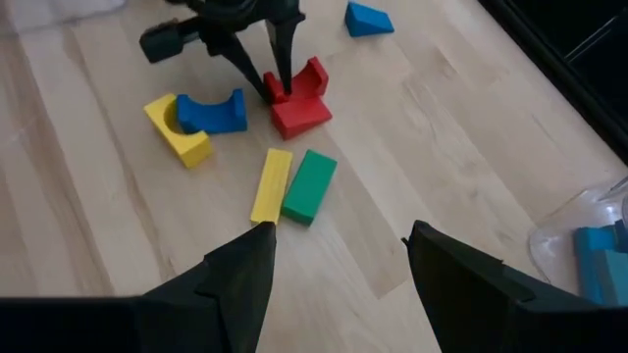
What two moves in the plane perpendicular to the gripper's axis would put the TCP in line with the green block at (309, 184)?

It's 18 mm left and 48 mm down in the gripper's frame.

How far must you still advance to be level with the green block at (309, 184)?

Looks like 162 mm.

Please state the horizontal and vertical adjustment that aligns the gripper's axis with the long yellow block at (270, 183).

Move 53 mm left and 51 mm down.

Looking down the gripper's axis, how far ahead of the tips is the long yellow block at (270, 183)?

173 mm more.

